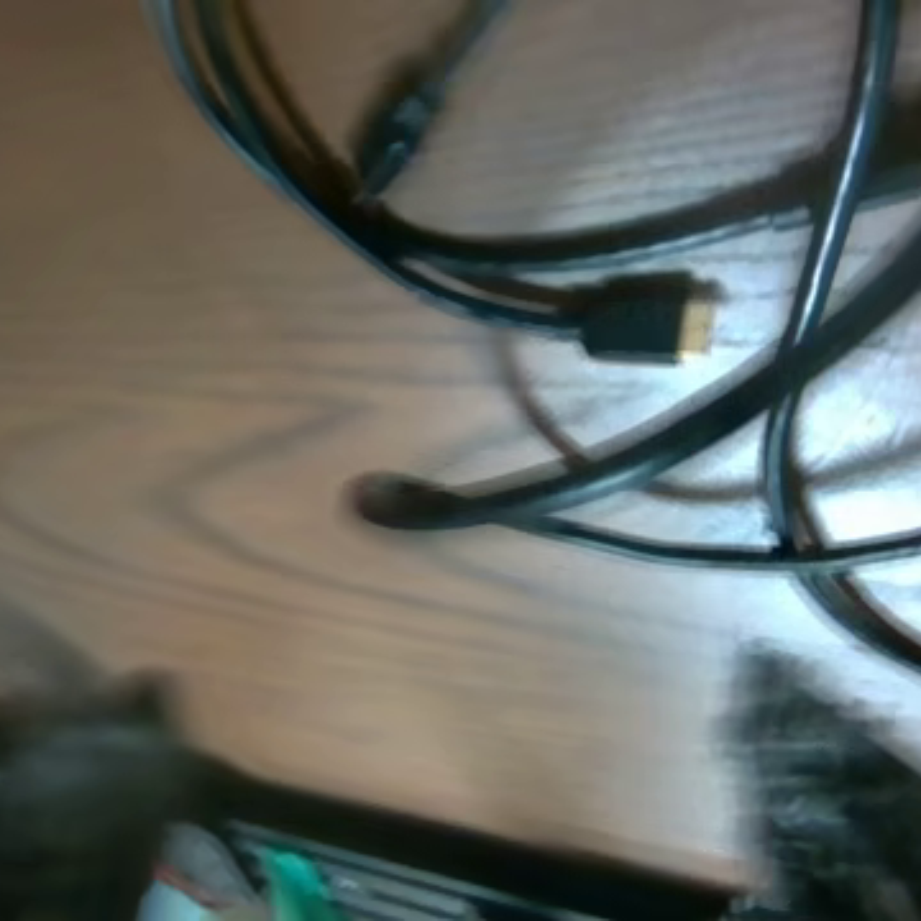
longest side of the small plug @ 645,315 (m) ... 0.03
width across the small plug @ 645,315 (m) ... 0.02
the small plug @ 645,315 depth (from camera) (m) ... 0.19
